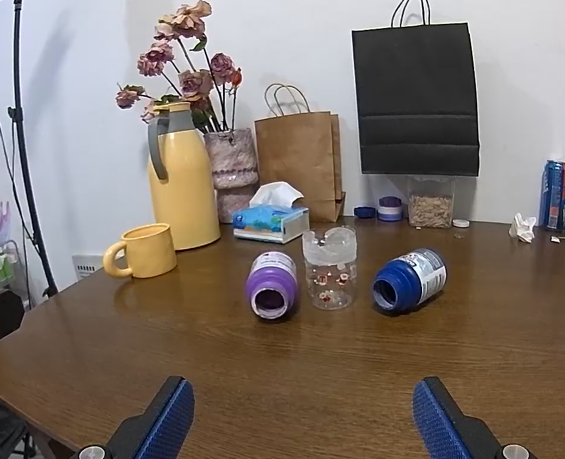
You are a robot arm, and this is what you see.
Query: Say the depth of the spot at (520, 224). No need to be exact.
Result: 0.64 m
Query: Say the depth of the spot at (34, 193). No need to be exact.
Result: 1.41 m
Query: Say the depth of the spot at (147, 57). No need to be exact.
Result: 0.73 m
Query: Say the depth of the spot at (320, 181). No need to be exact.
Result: 0.86 m
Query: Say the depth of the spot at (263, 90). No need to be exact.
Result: 0.92 m
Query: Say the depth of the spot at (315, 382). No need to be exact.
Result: 0.32 m
